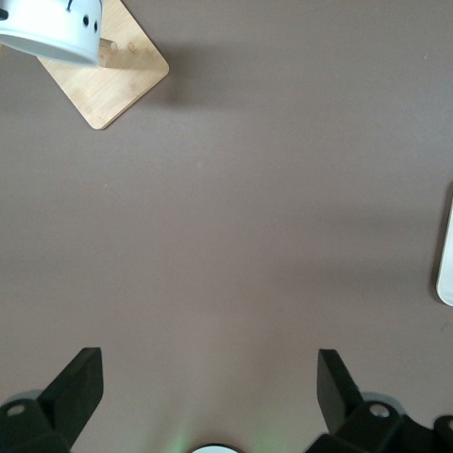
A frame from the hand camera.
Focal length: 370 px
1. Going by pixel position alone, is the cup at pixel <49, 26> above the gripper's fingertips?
Yes.
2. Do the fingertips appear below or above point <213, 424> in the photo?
Above.
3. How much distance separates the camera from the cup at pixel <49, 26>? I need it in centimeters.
About 30.6 centimeters.
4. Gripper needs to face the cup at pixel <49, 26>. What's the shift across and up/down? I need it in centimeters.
14.5 centimeters to the left, then 22.1 centimeters up.
